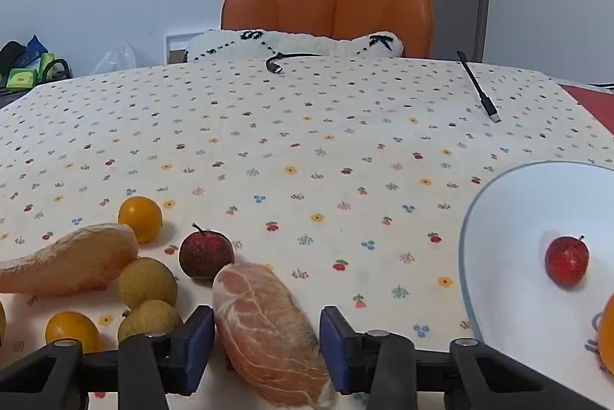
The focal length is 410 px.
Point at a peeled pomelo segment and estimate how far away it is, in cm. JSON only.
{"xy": [91, 255], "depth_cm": 17.0}
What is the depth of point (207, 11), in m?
1.53
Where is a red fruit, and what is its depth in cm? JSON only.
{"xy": [567, 255], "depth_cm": 15.7}
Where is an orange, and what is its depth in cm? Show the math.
Location: (140, 211)
Edges: (124, 201), (158, 232)
Size in pixels = √((158 − 124)² + (232 − 201)²) = 46 px
Actual size ≈ 2.5 cm
Distance = focal length × actual size ÷ size in pixels = 410 × 2.5 ÷ 46 = 22.3 cm
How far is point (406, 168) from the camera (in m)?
0.26
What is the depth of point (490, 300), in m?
0.14
